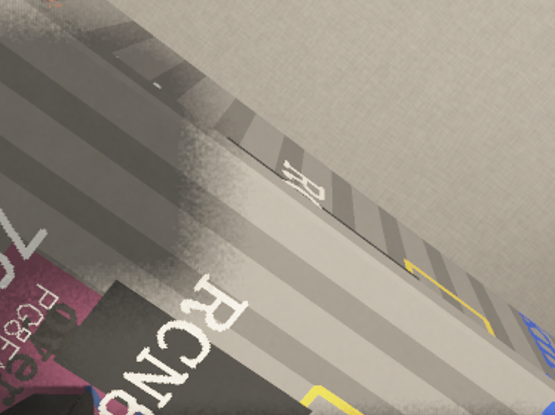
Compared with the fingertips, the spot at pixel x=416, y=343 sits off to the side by 6 millimetres right.
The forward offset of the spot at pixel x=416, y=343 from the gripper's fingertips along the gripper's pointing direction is 6 millimetres.
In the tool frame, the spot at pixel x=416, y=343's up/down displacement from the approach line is 9 millimetres up.
